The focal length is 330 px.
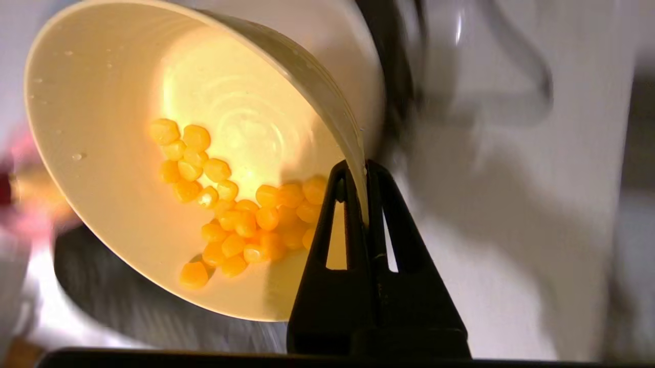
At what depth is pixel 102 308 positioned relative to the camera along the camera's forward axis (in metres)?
0.261

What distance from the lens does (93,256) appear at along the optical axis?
261 millimetres

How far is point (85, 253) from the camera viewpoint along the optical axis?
25.9 cm

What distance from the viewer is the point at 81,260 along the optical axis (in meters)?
0.258

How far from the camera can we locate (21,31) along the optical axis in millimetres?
442
